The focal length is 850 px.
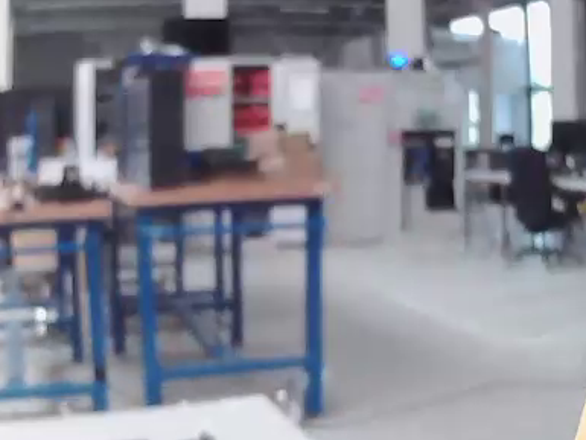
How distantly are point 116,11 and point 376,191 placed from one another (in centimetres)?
279.2

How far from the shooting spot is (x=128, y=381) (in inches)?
141.47

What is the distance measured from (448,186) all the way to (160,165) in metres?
5.091

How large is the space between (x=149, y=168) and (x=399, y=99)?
4.794 m

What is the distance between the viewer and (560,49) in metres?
7.050

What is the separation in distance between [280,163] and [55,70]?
3771mm

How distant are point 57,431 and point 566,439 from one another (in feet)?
7.243

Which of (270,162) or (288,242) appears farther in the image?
(288,242)

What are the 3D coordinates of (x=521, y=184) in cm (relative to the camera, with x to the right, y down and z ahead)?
(179.5, -28.6, 637.8)

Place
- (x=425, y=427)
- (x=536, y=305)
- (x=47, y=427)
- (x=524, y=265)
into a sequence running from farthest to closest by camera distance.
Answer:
(x=524, y=265) > (x=536, y=305) > (x=425, y=427) > (x=47, y=427)

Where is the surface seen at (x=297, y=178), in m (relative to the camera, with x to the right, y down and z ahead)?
(0.018, -0.156, 3.199)

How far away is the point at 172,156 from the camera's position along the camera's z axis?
9.943ft

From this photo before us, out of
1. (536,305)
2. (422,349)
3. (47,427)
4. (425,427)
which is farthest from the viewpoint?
(536,305)

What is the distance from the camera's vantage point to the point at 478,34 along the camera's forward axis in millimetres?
7555

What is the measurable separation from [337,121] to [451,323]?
312.4cm

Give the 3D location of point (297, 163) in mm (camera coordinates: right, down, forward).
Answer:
(18, -223, 3324)

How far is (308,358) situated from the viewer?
3227 millimetres

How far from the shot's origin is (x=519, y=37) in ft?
24.537

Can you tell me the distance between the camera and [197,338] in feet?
12.792

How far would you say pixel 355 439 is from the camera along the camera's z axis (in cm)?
287.5

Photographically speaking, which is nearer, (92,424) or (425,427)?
(92,424)

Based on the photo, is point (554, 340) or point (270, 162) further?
point (554, 340)

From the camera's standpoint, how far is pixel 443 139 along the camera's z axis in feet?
25.104
